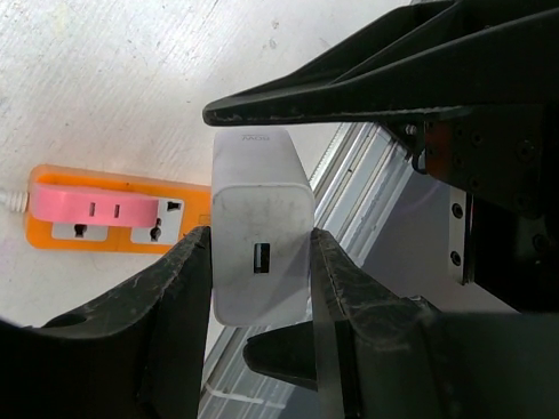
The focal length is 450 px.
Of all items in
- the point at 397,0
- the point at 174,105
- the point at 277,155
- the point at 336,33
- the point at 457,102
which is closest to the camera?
the point at 457,102

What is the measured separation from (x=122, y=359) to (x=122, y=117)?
11.01 inches

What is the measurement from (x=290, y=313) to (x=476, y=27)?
0.106 metres

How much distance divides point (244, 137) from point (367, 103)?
2.70 inches

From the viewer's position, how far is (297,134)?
395mm

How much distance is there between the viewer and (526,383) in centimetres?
3.1

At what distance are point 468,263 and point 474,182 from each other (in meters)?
0.039

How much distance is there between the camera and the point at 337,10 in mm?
385

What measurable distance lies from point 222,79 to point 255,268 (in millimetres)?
237

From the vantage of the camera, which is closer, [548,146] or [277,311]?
[548,146]

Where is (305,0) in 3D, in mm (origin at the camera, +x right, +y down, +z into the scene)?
(22, -175, 366)

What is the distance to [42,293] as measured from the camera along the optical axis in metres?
0.318

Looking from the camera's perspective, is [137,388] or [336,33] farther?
[336,33]

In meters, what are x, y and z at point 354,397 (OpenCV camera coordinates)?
(0.010, 0.026, 0.063)

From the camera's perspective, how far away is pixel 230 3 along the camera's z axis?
0.334 m

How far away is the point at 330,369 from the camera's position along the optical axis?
0.087m

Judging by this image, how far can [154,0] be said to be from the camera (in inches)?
12.04

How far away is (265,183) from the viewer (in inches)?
5.25

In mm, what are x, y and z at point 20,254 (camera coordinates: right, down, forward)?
(-176, 30, 303)

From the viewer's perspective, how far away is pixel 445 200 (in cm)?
53.1

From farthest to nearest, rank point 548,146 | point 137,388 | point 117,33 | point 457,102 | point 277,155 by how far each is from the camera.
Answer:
point 117,33
point 277,155
point 548,146
point 457,102
point 137,388

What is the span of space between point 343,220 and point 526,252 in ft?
1.007

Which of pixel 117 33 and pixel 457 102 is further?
pixel 117 33
